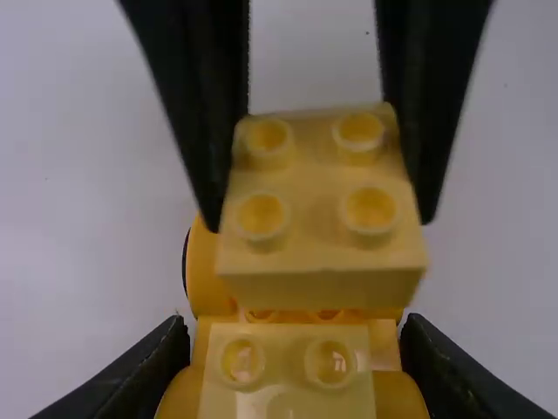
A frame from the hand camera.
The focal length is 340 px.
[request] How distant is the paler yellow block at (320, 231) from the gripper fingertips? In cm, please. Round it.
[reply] 5 cm.
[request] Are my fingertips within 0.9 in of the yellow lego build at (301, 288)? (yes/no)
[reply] No.
